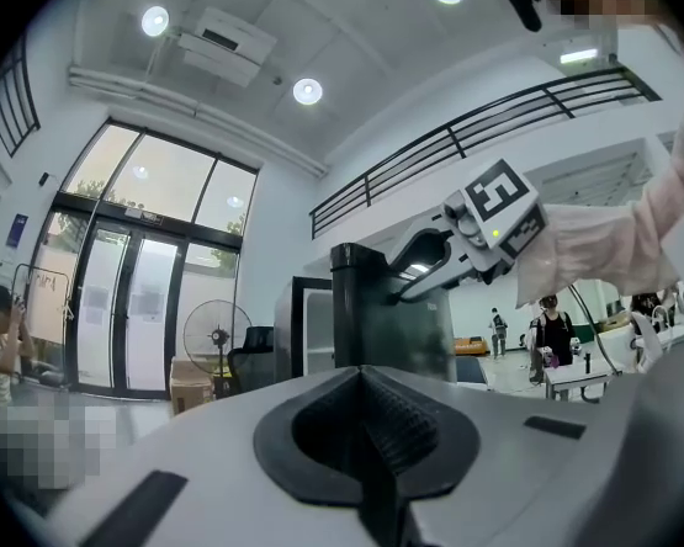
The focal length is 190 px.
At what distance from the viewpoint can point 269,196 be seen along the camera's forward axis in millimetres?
3604

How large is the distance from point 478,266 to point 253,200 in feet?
13.161

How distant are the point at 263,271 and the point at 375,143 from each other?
324.5 cm

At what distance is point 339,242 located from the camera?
3.103m

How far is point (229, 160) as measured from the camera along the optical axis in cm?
335.8

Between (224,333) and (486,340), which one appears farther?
(486,340)

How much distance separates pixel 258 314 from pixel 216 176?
281.7 centimetres

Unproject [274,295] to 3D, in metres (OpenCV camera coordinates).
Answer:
(-1.226, 0.385, 3.275)

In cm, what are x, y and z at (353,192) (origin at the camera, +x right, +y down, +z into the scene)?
(18.1, -143.8, 315.4)

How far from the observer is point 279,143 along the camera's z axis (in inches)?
135.20

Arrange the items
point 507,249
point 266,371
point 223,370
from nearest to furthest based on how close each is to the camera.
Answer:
point 507,249 → point 266,371 → point 223,370

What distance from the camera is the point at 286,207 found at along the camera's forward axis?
379.1 cm

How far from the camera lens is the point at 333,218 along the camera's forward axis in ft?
11.613

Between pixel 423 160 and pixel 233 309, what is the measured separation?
3.275 meters

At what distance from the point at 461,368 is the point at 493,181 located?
1535 mm

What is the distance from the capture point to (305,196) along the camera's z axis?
4149mm

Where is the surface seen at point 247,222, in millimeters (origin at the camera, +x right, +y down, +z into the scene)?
(-1791, -960, 3288)

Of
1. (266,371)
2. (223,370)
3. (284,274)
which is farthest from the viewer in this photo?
(284,274)

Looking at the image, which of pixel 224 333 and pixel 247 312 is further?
pixel 247 312

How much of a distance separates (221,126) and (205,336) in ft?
12.496

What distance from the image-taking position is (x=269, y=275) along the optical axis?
3.301 m

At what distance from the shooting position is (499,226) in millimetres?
125

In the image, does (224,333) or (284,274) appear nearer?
(224,333)
